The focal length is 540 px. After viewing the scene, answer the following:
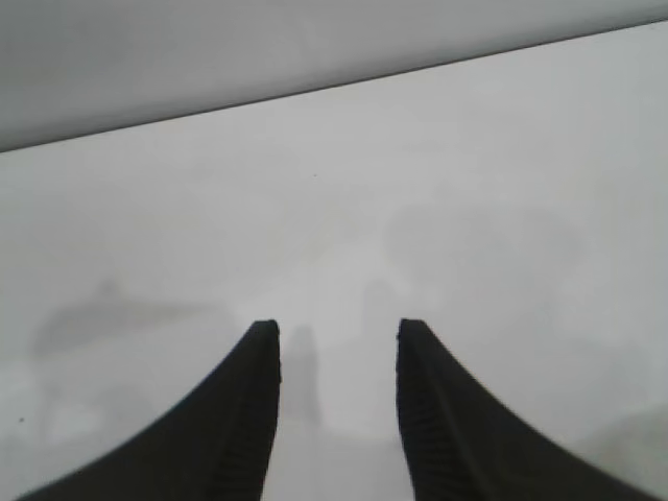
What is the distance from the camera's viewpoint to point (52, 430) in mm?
211

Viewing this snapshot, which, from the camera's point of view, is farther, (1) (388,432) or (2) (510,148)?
(2) (510,148)

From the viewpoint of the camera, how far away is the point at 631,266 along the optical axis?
0.281 meters

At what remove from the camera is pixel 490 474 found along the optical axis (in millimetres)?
65

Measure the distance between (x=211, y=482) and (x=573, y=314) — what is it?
243mm

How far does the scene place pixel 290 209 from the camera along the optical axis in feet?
0.844

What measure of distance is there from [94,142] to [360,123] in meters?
0.127

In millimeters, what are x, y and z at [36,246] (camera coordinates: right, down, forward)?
(-129, 4, 230)

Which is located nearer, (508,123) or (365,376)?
(365,376)

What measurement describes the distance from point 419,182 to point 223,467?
0.724 feet

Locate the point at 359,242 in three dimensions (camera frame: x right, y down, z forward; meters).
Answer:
(0.009, 0.003, 0.259)

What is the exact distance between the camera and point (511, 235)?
0.275 meters

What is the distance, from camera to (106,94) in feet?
0.819

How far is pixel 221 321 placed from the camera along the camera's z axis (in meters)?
0.236

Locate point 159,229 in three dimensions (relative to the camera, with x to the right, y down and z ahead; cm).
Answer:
(-8.1, -0.3, 24.2)

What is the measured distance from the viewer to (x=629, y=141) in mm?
307

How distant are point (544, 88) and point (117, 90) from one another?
226mm

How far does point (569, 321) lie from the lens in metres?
0.266

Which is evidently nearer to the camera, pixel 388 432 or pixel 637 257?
pixel 388 432

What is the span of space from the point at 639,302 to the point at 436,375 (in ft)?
0.739

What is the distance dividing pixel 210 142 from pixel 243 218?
0.136 feet
